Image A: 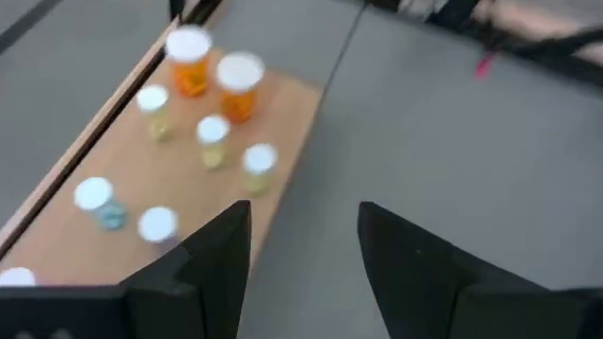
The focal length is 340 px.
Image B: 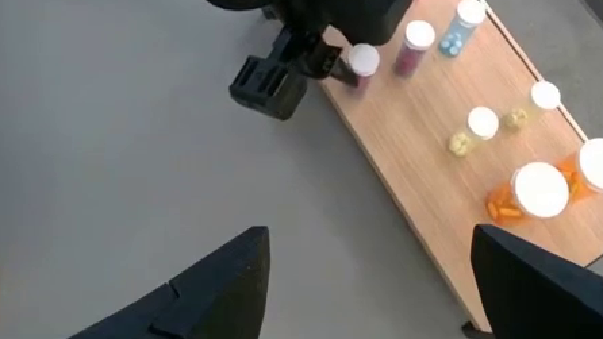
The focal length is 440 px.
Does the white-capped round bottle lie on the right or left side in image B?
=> Right
